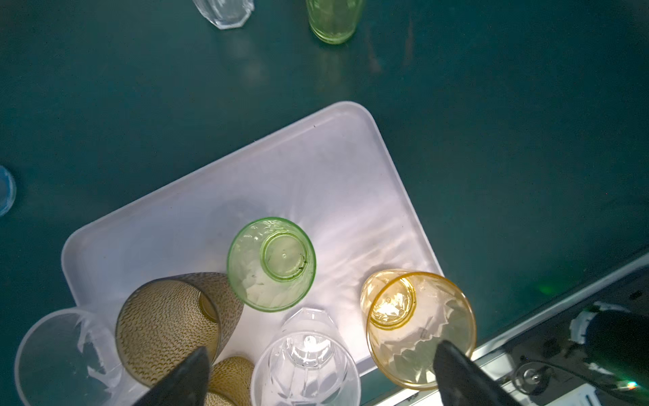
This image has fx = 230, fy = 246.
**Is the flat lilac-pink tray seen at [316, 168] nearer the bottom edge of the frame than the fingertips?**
no

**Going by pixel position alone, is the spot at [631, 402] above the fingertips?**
no

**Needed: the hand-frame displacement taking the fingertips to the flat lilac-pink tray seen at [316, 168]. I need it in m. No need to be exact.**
left 0.00, up 0.02 and forward 0.20

